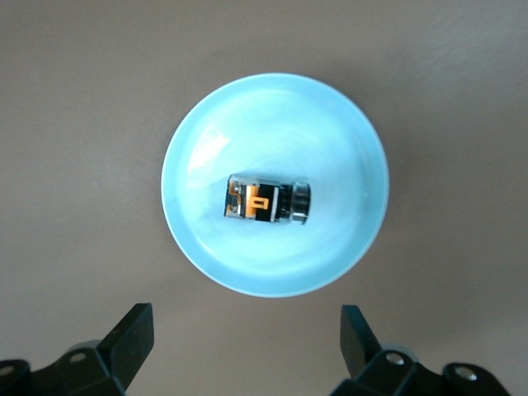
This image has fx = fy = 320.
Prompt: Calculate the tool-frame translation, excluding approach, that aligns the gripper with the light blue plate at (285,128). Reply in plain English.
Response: Go 1.0 inches to the right and 4.4 inches up.

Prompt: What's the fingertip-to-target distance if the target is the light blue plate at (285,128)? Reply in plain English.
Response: The gap is 6.1 inches.

